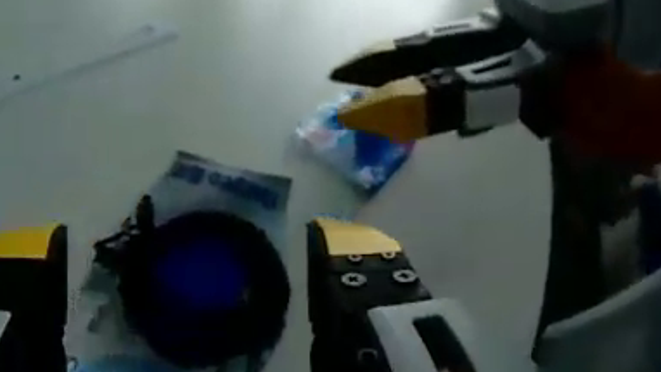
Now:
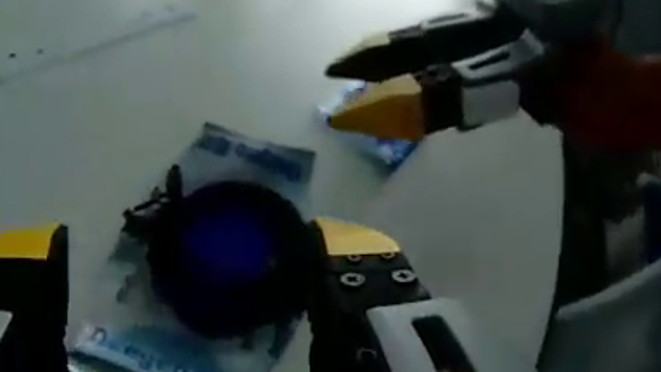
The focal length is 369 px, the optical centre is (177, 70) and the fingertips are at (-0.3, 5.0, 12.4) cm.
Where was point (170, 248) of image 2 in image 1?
[142, 279]
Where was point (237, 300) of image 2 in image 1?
[209, 331]
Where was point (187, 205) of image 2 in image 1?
[159, 235]
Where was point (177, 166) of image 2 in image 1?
[148, 197]
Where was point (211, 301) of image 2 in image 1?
[185, 331]
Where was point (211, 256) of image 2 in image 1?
[183, 288]
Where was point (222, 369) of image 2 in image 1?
out of view
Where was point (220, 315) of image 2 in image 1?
[194, 345]
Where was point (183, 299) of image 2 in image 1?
[156, 329]
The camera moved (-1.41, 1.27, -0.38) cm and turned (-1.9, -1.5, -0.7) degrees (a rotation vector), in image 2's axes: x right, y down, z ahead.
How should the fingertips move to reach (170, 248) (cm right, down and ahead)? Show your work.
Match in image 1: (142, 279)
Lens distortion: too large to triangulate
Depth ≈ 21.2 cm
Right of the camera ≈ -0.4 cm
Down from the camera ≈ 11.1 cm
From the fingertips = (right, down, depth) - fingertips = (-0.4, 11.1, 21.2) - (-0.3, 5.0, 12.4) = (-0.1, 6.1, 8.8) cm
Between the fingers? no
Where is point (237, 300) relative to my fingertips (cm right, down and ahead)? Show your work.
Match in image 1: (209, 331)
Lens distortion: too large to triangulate
Depth ≈ 19.1 cm
Right of the camera ≈ 3.7 cm
Down from the camera ≈ 14.0 cm
From the fingertips = (right, down, depth) - fingertips = (3.7, 14.0, 19.1) - (-0.3, 5.0, 12.4) = (4.0, 9.0, 6.7) cm
Between the fingers? no
